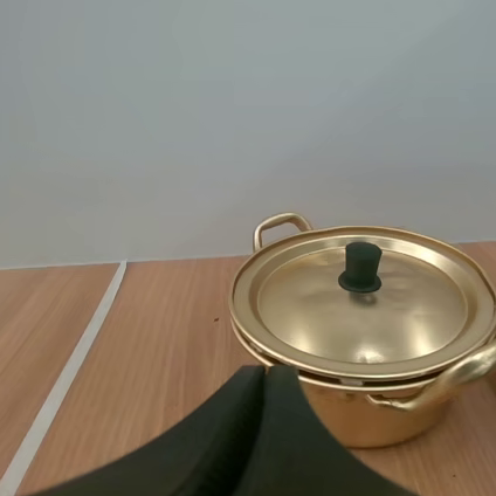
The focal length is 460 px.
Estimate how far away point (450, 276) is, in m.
0.31
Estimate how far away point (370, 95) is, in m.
0.42
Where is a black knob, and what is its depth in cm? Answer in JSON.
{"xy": [359, 277], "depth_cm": 27.8}
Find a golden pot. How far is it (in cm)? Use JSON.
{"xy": [383, 314], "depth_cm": 26.6}
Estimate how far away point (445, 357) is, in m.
0.23
